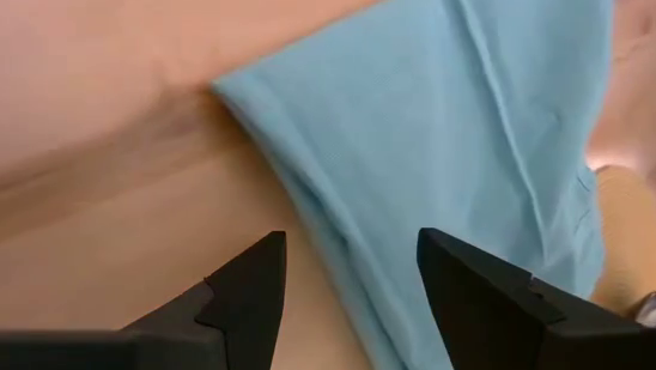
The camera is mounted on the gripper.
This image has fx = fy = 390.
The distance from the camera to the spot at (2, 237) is 8.1 cm.
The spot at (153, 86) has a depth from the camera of 9.9 cm.
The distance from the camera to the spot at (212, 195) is 11.1 cm.
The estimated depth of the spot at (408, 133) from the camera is 16.0 cm.
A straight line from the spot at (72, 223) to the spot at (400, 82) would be 12.2 cm long.
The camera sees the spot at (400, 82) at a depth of 15.6 cm.
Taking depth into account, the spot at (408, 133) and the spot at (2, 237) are 13.4 cm apart.
